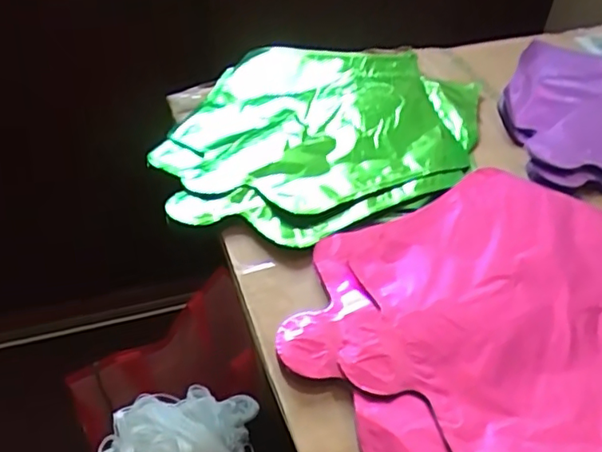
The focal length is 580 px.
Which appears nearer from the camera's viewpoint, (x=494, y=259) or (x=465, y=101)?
(x=494, y=259)

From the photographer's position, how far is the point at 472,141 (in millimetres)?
501

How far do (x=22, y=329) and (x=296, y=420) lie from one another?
110.7 cm

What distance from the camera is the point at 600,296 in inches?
14.65

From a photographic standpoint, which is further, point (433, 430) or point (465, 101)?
point (465, 101)

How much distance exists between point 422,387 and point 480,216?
151 mm

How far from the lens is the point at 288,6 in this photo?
3.412 ft

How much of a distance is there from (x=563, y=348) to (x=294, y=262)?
17.3cm

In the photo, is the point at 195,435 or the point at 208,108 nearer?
the point at 195,435

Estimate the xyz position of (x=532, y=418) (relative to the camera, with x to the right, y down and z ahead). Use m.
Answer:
(0.123, 0.103, 0.309)

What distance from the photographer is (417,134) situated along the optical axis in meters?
0.50

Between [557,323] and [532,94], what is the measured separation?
0.915 feet

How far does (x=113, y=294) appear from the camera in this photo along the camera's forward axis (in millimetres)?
1251

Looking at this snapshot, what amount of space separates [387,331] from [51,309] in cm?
107.0

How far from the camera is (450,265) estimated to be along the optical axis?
1.254 feet

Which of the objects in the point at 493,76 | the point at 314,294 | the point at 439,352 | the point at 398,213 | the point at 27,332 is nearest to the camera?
the point at 439,352

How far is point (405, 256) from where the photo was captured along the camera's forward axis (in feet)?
1.27

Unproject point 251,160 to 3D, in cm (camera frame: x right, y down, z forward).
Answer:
(-4.0, -5.3, 46.9)

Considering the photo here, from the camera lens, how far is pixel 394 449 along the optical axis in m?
0.29

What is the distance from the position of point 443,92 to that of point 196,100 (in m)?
0.24

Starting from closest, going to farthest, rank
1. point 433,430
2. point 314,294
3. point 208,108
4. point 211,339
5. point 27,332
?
point 433,430 < point 314,294 < point 208,108 < point 211,339 < point 27,332

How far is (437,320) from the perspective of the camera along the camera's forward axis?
35.0 cm

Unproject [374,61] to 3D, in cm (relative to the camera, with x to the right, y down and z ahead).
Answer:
(7.4, -16.8, 59.0)
